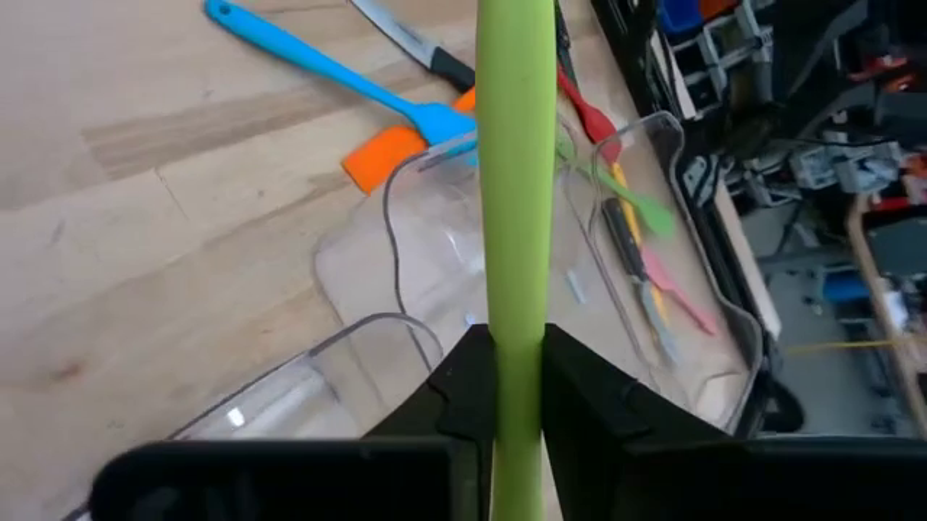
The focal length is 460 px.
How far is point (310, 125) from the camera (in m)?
0.304
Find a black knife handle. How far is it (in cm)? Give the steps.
Position in the image: (629, 252)
Edges: (607, 199), (641, 279)
Apparent size = √((641 − 607)² + (279 − 199)²) = 87 px
Actual size ≈ 9.9 cm
Distance from the camera = focal length × actual size ÷ apparent size = 460 × 9.9 ÷ 87 = 52.3 cm
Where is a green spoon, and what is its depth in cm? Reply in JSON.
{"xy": [658, 217], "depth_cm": 58.0}
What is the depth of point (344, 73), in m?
0.307
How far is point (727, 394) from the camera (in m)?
0.614
